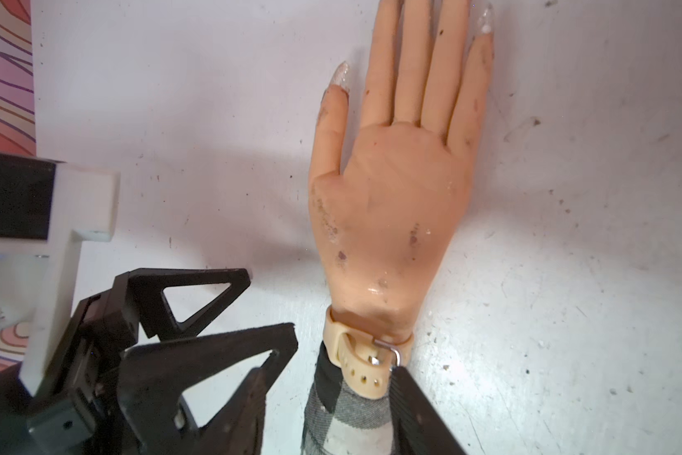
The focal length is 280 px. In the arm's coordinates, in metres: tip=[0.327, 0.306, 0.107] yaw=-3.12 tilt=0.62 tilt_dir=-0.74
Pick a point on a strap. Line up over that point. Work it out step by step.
Strap: at (365, 357)
Going straight down, the gripper lands at: (385, 321)
Error right in the picture ≈ -0.008 m
Error up in the picture ≈ -0.017 m
Picture right, in the arm's axes = (cos(yaw), sin(yaw)) = (cos(-3.12), sin(-3.12)) = (-1.000, -0.022)
Picture up, in the arm's axes = (-sin(yaw), cos(yaw)) = (0.022, -1.000)
Move = error right × picture right + error up × picture up = -0.008 × (-1.000, -0.022) + (-0.017) × (0.022, -1.000) = (0.008, 0.017) m
Goal = tip + move = (0.327, 0.306) + (0.008, 0.017) = (0.335, 0.323) m
Distance to move = √(0.008² + 0.017²) = 0.019 m
Lined up already (within 0.02 m)? 0.019 < 0.02, so yes
